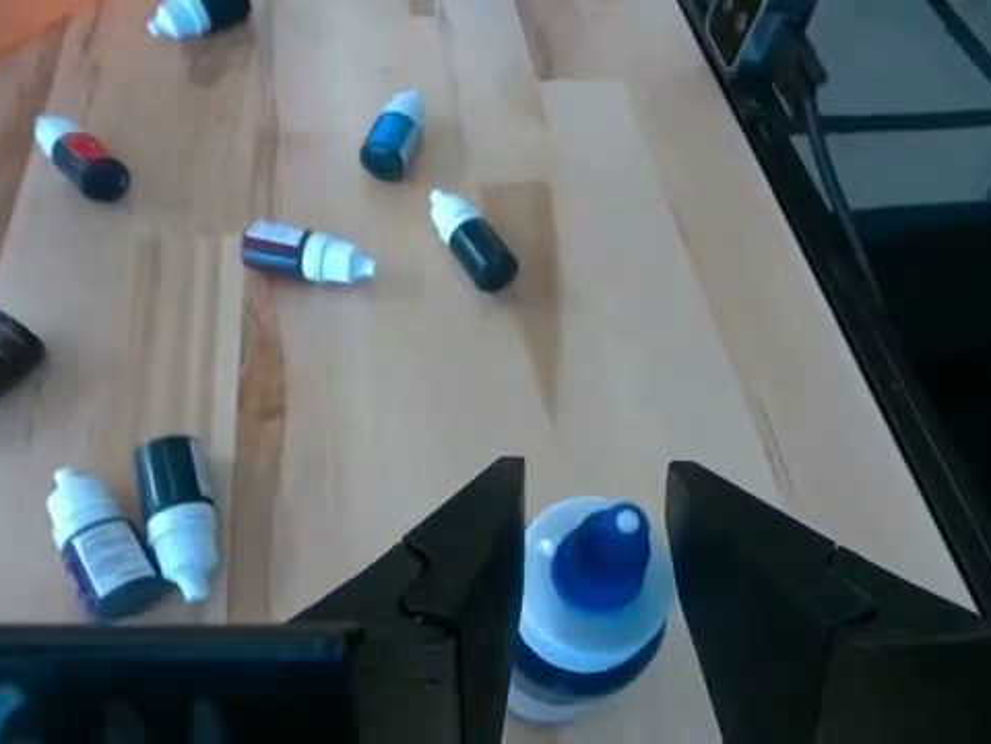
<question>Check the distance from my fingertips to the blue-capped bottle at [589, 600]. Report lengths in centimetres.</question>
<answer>1.7 centimetres away.</answer>
